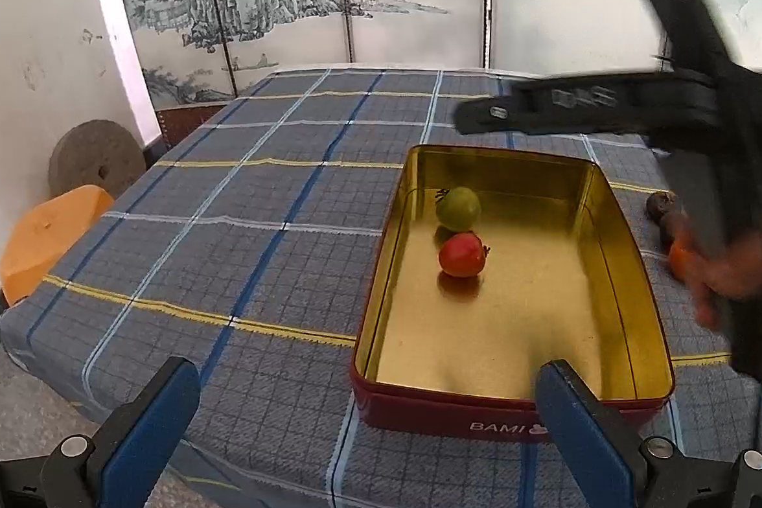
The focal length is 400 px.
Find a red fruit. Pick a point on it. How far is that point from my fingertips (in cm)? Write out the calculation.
Where the fingertips would meet: at (365, 348), depth ≈ 13.1 cm
Red fruit: at (462, 255), depth ≈ 27.3 cm
Ahead = object depth - fingertip depth = 27.3 - 13.1 = 14.2 cm
Right of the fingertips ≈ 6.8 cm
Down from the fingertips ≈ -2.7 cm
Total distance = √(ahead² + right² + down²) = √(14.2² + 6.8² + (-2.7)²) = 16.0 cm
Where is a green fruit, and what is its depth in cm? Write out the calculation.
Position in the image: (459, 207)
Edges: (435, 209), (481, 209)
Span in pixels = 481 - 435 = 46 px
Real span ≈ 3.8 cm
Distance = focal length · real span / span in pixels = 400 · 3.8 / 46 = 33.0 cm
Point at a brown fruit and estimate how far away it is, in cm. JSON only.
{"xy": [659, 203], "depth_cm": 30.7}
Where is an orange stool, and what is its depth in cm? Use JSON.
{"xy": [47, 239], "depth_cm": 65.2}
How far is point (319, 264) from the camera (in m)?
0.312
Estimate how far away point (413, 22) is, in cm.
100.9
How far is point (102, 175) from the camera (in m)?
1.343
